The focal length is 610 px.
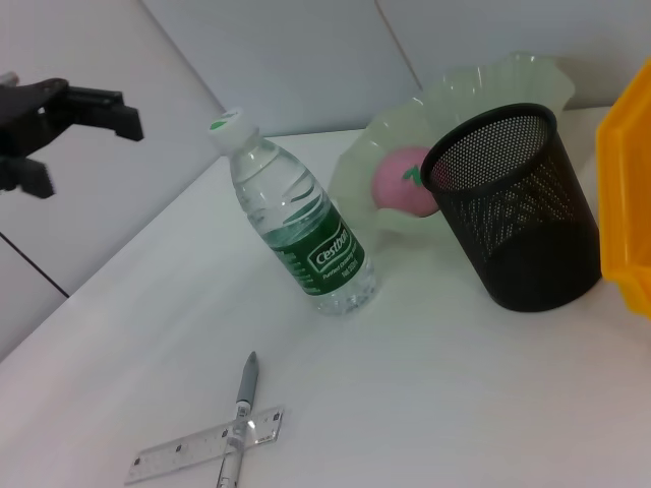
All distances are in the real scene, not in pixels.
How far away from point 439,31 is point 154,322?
1.374 ft

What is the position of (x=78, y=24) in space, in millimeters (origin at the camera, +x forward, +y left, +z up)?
(841, 343, 299)

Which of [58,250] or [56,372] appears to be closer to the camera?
[56,372]

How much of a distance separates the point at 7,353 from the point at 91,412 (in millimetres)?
329

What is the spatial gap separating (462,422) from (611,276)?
0.392ft

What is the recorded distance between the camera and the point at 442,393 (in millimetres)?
379

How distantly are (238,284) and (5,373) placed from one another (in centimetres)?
37.1

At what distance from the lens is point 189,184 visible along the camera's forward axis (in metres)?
0.972

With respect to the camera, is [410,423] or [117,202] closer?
[410,423]

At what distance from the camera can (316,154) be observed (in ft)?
2.576

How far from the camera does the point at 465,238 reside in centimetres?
37.4

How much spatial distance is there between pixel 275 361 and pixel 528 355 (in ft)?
0.690

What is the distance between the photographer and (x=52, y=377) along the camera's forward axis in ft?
2.303

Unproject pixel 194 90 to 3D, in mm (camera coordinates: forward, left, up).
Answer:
(952, 211, 238)

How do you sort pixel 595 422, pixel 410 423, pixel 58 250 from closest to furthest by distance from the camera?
1. pixel 595 422
2. pixel 410 423
3. pixel 58 250

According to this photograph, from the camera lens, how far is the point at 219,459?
0.444 metres

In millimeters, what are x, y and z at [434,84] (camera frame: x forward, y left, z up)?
(596, -99, 155)

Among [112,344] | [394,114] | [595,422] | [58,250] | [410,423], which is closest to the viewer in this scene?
[595,422]

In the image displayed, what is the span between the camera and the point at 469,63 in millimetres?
589

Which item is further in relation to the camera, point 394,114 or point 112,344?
point 112,344

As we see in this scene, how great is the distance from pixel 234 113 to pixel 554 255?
227mm

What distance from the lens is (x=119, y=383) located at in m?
0.606

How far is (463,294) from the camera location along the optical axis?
43.7 cm
